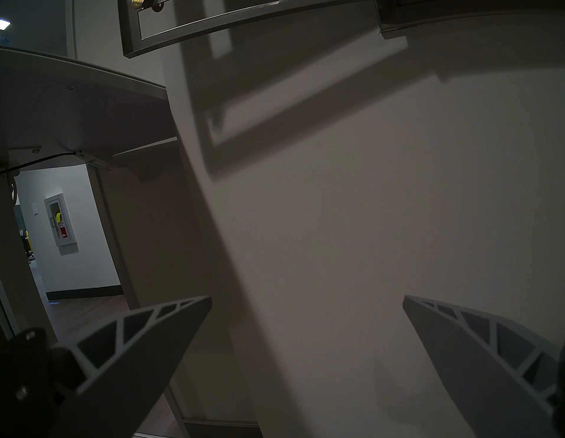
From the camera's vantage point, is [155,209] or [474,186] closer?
[474,186]

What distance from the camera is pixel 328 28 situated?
31.6 centimetres

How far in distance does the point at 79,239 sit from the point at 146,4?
10.812 feet

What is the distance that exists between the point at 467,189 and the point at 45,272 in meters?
4.25

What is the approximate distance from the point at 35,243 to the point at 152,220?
3508 millimetres

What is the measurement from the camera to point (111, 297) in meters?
2.98

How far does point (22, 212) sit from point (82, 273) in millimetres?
1129

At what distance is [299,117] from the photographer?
345mm

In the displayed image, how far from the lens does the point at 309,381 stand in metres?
0.41

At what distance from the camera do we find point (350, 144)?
1.106 ft

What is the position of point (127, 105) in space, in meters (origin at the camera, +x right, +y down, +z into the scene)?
(-0.211, -0.153, 0.377)

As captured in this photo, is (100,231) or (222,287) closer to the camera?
(222,287)

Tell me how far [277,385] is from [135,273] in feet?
1.82

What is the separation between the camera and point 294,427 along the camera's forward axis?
44.0cm

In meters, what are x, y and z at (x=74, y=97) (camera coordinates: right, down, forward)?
(-0.230, -0.133, 0.291)

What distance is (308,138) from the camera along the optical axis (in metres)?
0.35

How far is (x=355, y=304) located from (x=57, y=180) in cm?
349.2

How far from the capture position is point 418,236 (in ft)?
1.11

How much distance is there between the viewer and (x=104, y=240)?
281.4 centimetres

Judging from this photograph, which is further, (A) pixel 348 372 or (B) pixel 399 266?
(A) pixel 348 372

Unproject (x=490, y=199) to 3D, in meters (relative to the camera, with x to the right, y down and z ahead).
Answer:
(0.247, -0.024, 0.310)

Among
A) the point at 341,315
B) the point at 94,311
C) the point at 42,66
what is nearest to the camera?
the point at 42,66

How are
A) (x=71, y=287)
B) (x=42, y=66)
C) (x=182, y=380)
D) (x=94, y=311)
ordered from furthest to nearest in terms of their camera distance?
1. (x=71, y=287)
2. (x=94, y=311)
3. (x=182, y=380)
4. (x=42, y=66)
